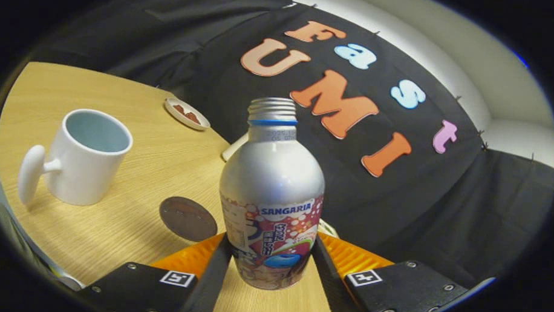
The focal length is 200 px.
farther from camera (the spot at (354, 51) vs the spot at (278, 135)): The spot at (354, 51).
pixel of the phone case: Can't see any phone case.
bottle position in the image: (272, 195)
wooden table (x, y): (116, 237)
